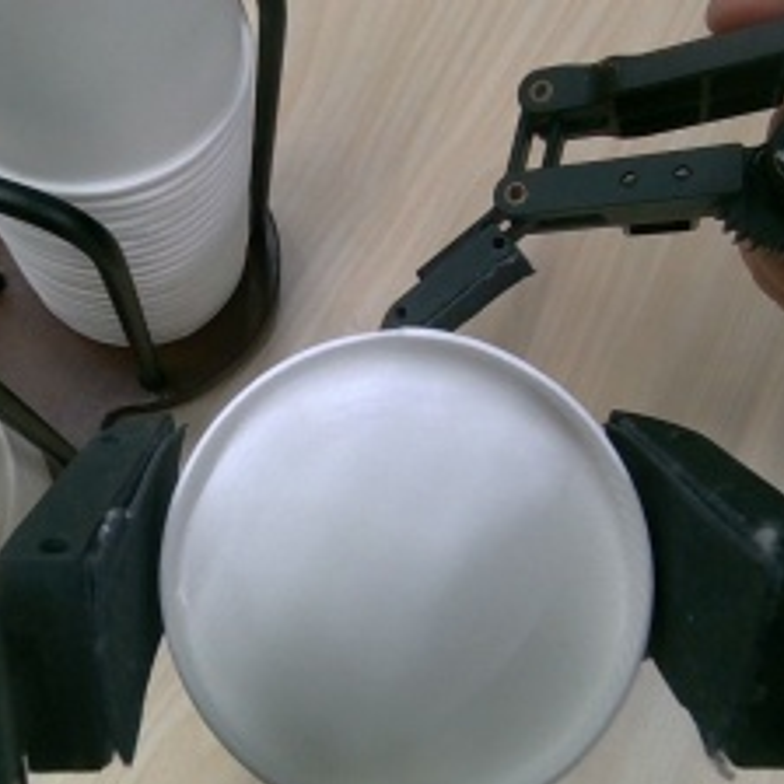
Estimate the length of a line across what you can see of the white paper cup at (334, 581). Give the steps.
Physical size ≈ 5.3 cm
Opposite edges: (162, 581), (649, 581)
Size in pixels = 649 − 162 = 487 px
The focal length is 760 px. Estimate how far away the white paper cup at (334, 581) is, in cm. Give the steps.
Distance from the camera = focal length × physical size / size in pixels = 760 × 5.3 / 487 = 8.3 cm
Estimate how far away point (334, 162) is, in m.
0.294
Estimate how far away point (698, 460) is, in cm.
8.6
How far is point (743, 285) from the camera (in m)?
0.302
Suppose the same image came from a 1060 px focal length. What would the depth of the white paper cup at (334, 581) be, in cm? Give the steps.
Distance from the camera = focal length × physical size / size in pixels = 1060 × 5.3 / 487 = 11.5 cm
